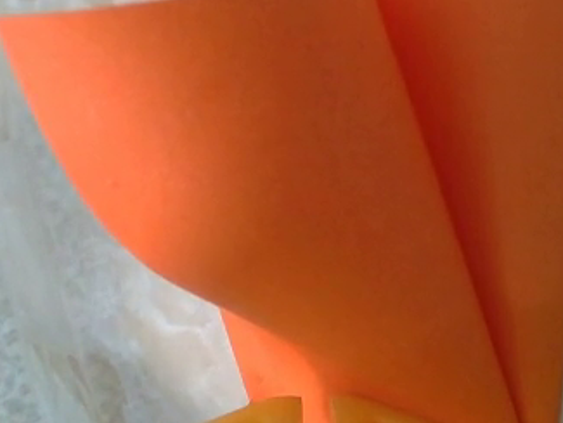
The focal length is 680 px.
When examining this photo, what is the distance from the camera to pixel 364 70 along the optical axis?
2.66 inches

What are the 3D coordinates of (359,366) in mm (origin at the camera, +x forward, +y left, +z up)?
(83, -10, -19)

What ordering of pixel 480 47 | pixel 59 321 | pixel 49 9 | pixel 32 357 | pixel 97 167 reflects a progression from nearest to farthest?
pixel 480 47
pixel 97 167
pixel 49 9
pixel 59 321
pixel 32 357

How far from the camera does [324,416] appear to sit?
0.09 meters

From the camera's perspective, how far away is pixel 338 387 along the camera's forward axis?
8.8cm

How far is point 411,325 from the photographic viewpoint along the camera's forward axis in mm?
76

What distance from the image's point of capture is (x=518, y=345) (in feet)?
0.23

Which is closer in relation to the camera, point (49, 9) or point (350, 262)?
point (350, 262)

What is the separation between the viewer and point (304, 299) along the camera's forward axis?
8.1 cm

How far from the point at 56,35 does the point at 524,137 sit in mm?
51

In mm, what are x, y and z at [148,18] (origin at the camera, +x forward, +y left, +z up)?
(68, 13, 19)

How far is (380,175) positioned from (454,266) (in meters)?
0.01

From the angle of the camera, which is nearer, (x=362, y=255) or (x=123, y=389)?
(x=362, y=255)

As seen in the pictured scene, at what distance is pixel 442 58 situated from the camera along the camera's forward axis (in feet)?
0.21

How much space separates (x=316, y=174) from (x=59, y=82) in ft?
0.10

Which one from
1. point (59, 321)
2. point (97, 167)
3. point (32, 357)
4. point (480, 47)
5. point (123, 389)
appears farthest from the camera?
point (32, 357)

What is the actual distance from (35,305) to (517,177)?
0.596ft

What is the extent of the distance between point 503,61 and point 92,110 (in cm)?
4.5

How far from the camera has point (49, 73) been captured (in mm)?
79

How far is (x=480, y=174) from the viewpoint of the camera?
0.07 m

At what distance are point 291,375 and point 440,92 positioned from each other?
0.158 ft

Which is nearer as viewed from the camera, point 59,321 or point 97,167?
point 97,167

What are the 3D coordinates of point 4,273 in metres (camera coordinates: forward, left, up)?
(0.235, 0.093, -0.020)
